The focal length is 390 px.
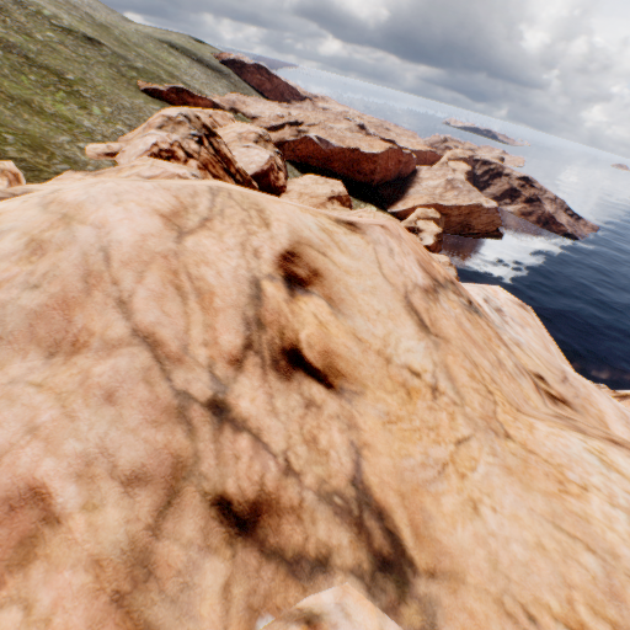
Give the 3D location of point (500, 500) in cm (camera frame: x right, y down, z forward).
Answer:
(213, 212, 467)

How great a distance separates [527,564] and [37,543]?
4315 mm

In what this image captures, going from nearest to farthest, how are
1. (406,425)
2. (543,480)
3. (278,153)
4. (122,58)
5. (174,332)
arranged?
(174,332), (406,425), (543,480), (278,153), (122,58)

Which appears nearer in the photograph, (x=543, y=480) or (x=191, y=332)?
(x=191, y=332)

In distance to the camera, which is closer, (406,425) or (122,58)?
(406,425)

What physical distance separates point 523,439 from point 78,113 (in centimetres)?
5282

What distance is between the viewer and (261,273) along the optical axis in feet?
17.8

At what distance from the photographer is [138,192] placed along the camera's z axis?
5.15 metres

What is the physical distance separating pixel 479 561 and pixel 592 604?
122 cm

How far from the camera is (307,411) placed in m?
4.24

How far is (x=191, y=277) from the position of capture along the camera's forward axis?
4699 mm

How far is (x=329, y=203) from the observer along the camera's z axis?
191ft

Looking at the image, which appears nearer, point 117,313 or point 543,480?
point 117,313

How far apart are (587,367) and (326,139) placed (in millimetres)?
56191

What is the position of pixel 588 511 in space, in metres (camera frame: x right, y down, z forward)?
(3.42, 2.43, 5.08)

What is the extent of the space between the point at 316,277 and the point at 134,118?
5574cm

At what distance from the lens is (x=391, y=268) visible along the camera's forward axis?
7.47 metres

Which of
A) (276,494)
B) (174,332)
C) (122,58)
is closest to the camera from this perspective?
(276,494)

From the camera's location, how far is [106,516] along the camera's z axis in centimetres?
288

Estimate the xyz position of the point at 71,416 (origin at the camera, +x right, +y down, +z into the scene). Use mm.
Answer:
(-1977, 816, 3232)

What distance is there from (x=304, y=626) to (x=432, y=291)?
646cm

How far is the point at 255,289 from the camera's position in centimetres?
515

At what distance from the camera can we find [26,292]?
3.86 m
